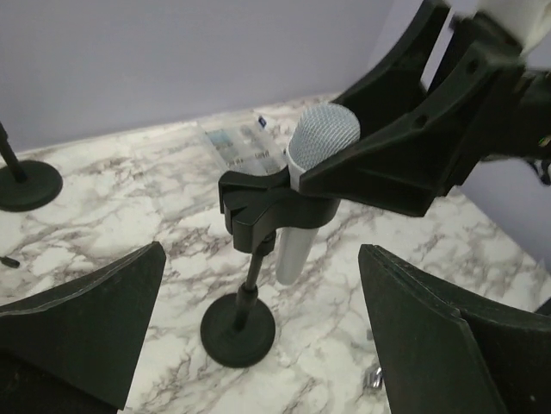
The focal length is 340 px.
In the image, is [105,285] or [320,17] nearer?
[105,285]

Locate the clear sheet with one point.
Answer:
[241,146]

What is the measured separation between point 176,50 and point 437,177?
1.995 ft

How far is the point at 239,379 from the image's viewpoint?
460mm

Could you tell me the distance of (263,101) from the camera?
867 mm

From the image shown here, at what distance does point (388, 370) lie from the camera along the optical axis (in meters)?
0.113

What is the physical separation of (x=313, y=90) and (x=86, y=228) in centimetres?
67.3

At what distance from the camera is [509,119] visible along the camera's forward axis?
0.187 metres

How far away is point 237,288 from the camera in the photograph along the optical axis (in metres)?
0.544

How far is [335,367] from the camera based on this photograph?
19.53 inches

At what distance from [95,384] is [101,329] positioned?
15 mm

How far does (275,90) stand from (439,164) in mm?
732

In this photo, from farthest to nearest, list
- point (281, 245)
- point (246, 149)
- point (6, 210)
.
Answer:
point (246, 149) → point (6, 210) → point (281, 245)

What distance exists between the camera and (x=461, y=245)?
2.302ft

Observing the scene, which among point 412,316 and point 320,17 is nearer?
point 412,316

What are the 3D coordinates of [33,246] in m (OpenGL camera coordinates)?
(-0.380, -0.054, -0.518)

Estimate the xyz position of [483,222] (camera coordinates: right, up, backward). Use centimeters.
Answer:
(46.9, -2.5, -76.2)

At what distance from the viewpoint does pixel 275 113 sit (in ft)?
2.829
